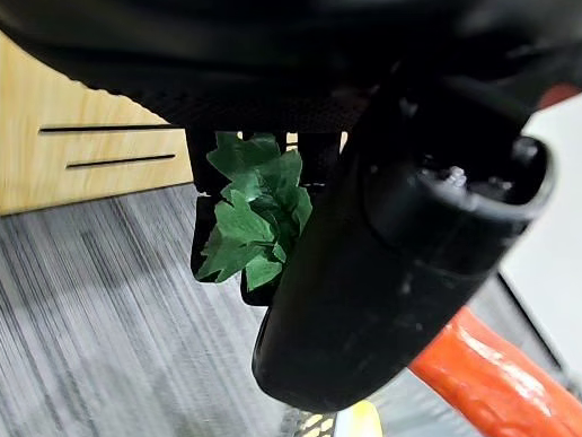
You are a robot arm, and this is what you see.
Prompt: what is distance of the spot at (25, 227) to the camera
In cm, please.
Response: 64.0 centimetres

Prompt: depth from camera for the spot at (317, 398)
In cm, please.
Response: 9.5 centimetres

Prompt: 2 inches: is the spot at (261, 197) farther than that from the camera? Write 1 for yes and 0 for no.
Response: 1

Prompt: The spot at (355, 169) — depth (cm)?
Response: 6.3 centimetres

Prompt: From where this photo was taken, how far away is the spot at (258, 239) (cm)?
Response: 11.8 centimetres

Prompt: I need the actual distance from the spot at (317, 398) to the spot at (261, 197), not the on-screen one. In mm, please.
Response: 64 millimetres

